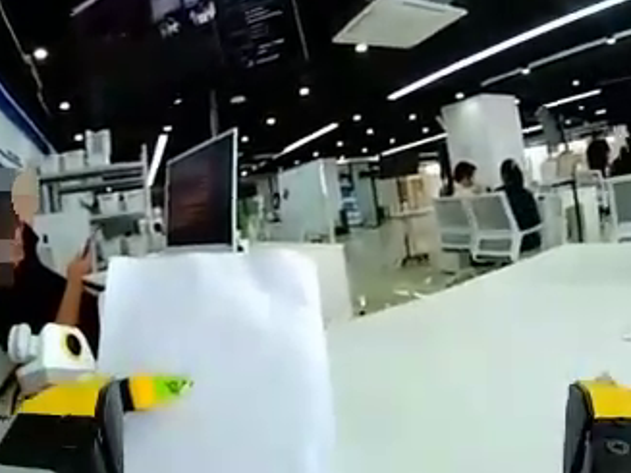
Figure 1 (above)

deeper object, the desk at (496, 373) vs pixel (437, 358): pixel (437, 358)
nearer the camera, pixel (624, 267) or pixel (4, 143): pixel (624, 267)
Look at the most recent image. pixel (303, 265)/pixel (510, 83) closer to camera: pixel (303, 265)
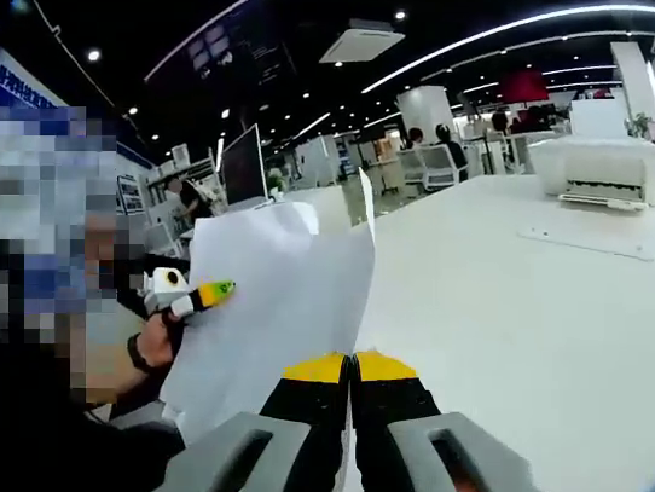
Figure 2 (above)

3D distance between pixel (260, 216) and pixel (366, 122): 519.6 centimeters
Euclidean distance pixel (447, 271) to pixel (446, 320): 12.0 centimeters
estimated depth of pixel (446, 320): 25.7 centimeters
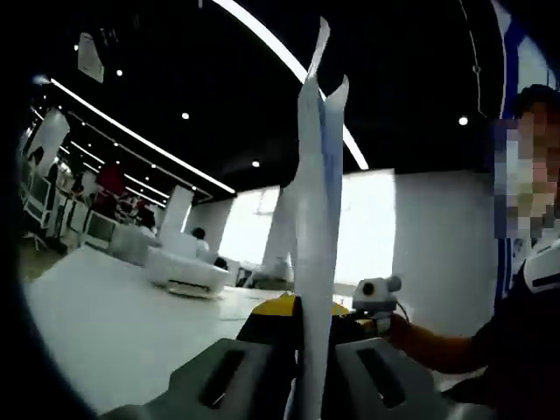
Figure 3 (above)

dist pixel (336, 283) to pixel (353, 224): 95.2 centimeters
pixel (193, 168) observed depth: 363.8 centimeters
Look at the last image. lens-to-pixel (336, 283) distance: 251.9 centimeters
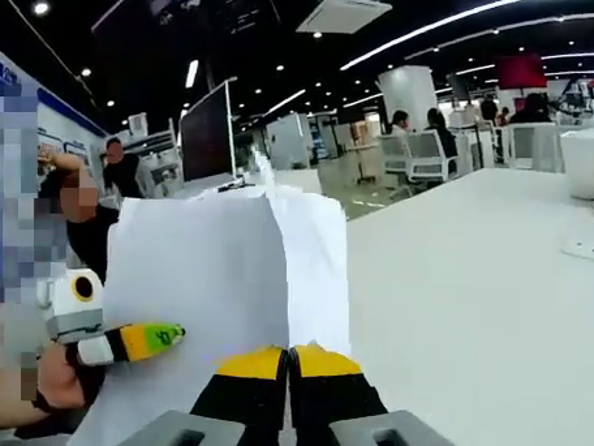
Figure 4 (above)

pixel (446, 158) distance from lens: 247.4 centimeters
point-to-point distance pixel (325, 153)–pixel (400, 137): 203.1 centimeters
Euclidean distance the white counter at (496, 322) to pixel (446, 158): 274.7 centimeters
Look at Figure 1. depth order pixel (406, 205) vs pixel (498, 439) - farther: pixel (406, 205)
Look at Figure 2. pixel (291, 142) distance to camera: 486.4 centimeters
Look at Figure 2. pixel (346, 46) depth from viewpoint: 250.7 centimeters
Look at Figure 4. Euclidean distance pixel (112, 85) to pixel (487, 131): 579.5 centimeters
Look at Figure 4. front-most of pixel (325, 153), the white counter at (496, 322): the white counter at (496, 322)
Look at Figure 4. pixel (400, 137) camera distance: 303.3 centimeters
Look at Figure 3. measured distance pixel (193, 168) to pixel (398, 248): 424.5 centimeters
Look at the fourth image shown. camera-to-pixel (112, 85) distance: 307.9 centimeters
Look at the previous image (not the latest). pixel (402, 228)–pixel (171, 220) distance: 587.7 centimeters
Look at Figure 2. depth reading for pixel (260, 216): 33.4 centimeters
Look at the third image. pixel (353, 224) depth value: 280.0 centimeters
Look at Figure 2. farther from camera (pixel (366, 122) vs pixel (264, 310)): pixel (366, 122)
